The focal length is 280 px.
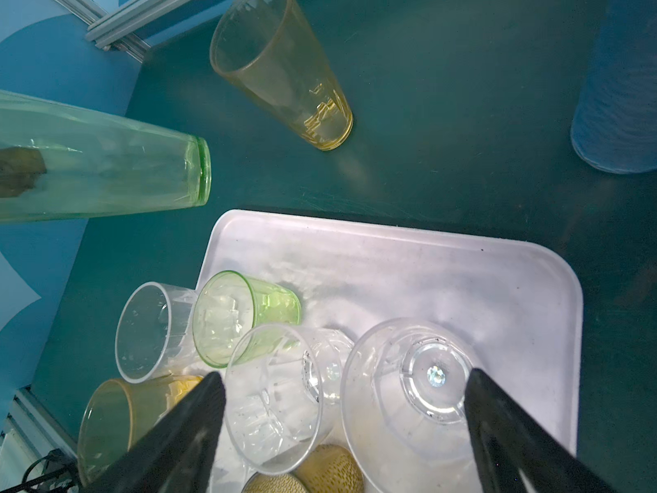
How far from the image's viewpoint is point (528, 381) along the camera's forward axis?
7.60 inches

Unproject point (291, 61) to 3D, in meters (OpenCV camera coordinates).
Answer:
(-0.029, -0.135, 0.212)

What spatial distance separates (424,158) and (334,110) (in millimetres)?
101

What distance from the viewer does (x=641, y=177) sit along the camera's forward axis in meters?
0.184

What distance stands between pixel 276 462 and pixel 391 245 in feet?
0.579

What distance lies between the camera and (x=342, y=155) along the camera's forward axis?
31.0cm

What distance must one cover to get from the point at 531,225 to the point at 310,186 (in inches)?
8.59

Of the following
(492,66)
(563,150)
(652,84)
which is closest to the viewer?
(652,84)

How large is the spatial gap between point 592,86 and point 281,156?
0.976ft

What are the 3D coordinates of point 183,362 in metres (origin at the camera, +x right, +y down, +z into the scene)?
(-0.141, 0.105, 0.279)

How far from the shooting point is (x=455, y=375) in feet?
0.705

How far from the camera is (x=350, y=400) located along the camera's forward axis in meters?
0.167

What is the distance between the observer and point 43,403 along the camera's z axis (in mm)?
514

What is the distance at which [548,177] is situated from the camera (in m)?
0.211

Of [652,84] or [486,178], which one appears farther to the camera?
[486,178]

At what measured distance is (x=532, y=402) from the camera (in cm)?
19.0

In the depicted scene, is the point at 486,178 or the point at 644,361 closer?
the point at 644,361
